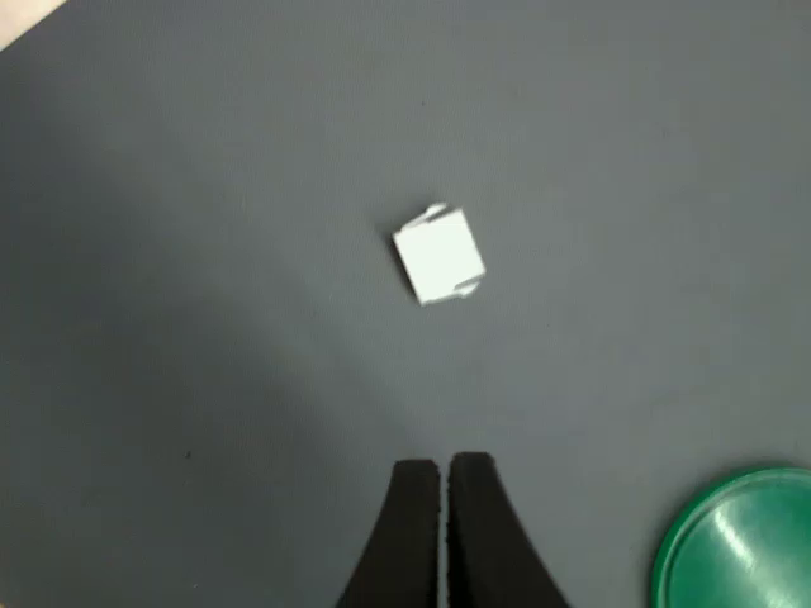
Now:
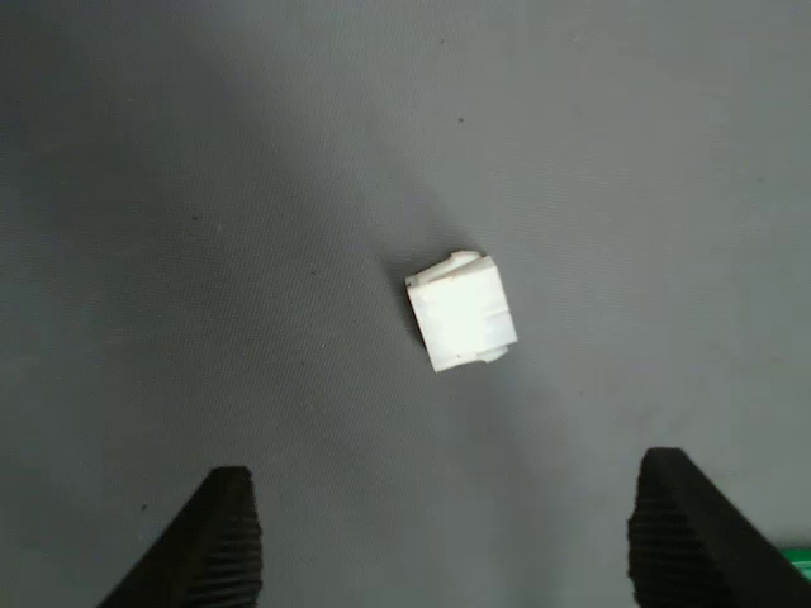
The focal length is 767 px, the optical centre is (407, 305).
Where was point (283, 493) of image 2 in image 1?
[309, 429]
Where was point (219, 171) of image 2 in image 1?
[239, 159]
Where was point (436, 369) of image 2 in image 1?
[422, 301]
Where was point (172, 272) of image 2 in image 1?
[208, 242]
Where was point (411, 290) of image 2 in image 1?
[396, 237]
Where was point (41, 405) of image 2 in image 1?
[107, 363]
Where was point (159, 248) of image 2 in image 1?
[196, 224]
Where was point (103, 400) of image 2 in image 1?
[157, 355]
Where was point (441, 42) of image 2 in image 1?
[398, 48]
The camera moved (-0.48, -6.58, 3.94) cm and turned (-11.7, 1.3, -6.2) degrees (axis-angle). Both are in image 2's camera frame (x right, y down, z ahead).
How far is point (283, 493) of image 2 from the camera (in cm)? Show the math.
Same point in image 1: (309, 429)
Lens distortion: small
Corrected for the turn = (309, 429) rotated by (11.7, -1.3, 6.2) degrees = (288, 260)
Parallax in y = 260 - 493 = -233 px
Pixels from centre = 260 - 305 = -45 px
Depth = (focal length × move down - pixels from centre × move ahead) / parallax = (767 × (-6.58) - (-45) × 3.94) / (-233) = (-5046.86 - (-177.3)) / (-233) = -4869.56 / (-233) = 20.9 cm
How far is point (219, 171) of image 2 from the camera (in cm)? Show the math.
Same point in image 1: (239, 159)
Lens distortion: small
Corrected for the turn = (239, 159) rotated by (11.7, -1.3, 6.2) degrees = (236, -33)
Parallax in y = -33 - 171 = -204 px
Pixels from centre = -33 - 305 = -338 px
Depth = (focal length × move down - pixels from centre × move ahead) / parallax = (767 × (-6.58) - (-338) × 3.94) / (-204) = (-5046.86 - (-1331.72)) / (-204) = -3715.14 / (-204) = 18.2 cm
